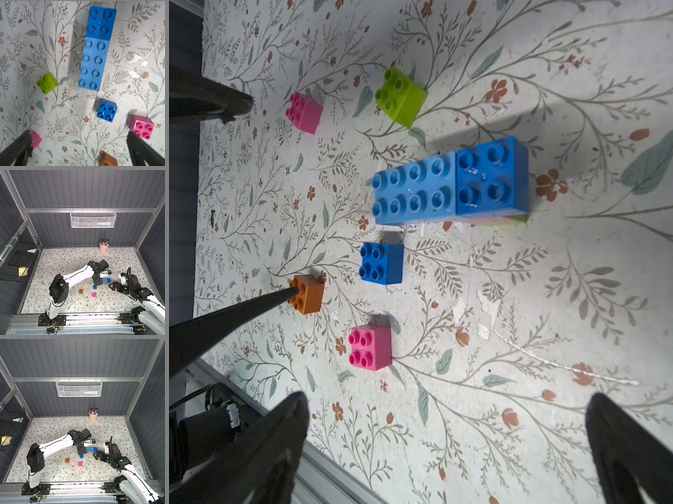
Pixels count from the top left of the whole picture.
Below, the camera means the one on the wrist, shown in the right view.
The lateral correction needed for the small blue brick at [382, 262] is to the left.
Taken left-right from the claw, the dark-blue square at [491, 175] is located 0.018 m right.
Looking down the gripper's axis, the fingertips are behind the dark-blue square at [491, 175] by 0.073 m.
